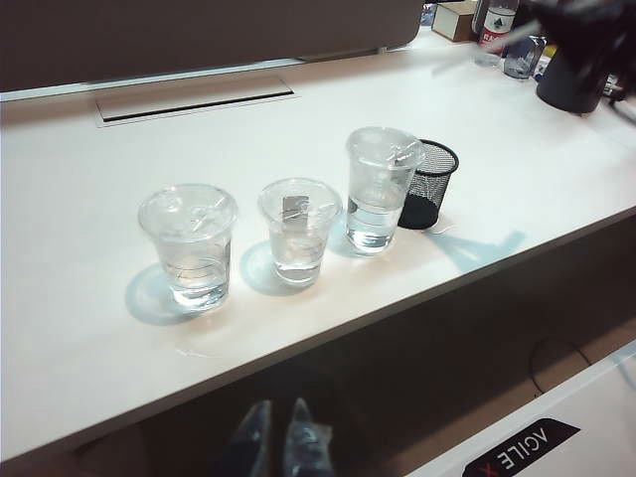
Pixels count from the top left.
- Compared with pixel (39, 240), is pixel (115, 368) closer to the camera? (yes/no)
- yes
- How much distance separates the camera from pixel (89, 421) (centimeters)? A rough figure will do. Answer in a sentence.
- Pixel (89, 421) has a depth from the camera of 41 centimetres.
- Pixel (596, 103) is how far from the camera (centimeters)? A rough figure will do. Answer in a sentence.
- The camera's distance to pixel (596, 103) comes out to 101 centimetres.
- Range to pixel (489, 407) (centimeters)? A rough figure will do. Answer in a sentence.
- The camera is separated from pixel (489, 407) by 125 centimetres.
- camera to pixel (360, 240) longer than camera to pixel (50, 346)? (yes/no)
- yes
